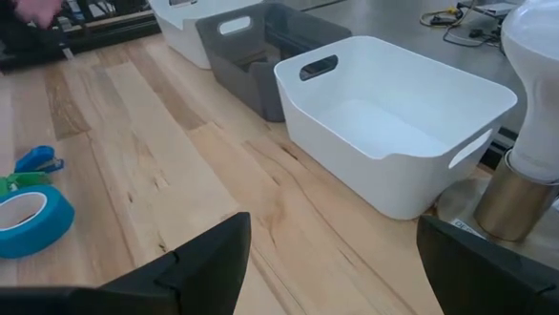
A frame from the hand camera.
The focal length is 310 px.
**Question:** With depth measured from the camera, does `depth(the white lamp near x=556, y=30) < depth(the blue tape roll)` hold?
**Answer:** Yes.

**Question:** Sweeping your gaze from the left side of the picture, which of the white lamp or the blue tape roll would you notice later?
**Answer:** The white lamp.

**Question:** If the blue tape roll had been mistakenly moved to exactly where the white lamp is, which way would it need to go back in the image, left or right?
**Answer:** Left.

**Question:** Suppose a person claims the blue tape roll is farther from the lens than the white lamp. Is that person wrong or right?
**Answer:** Right.

